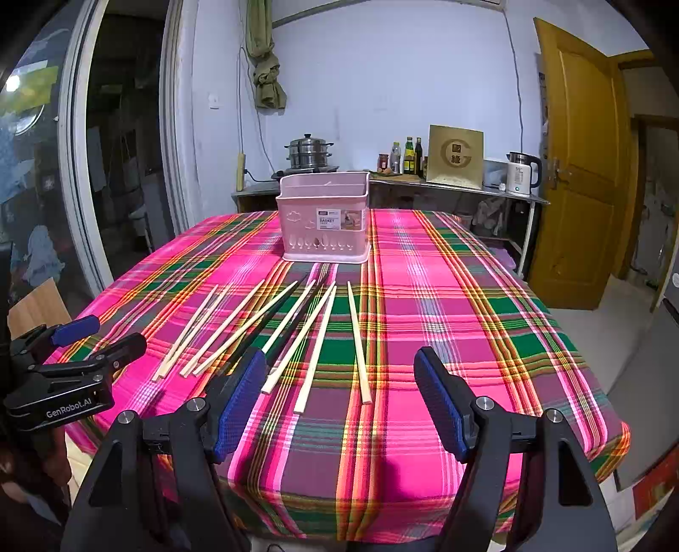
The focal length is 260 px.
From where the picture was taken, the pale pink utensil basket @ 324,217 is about forty centimetres away.
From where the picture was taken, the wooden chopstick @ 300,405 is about nineteen centimetres away.
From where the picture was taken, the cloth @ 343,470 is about fourteen centimetres away.
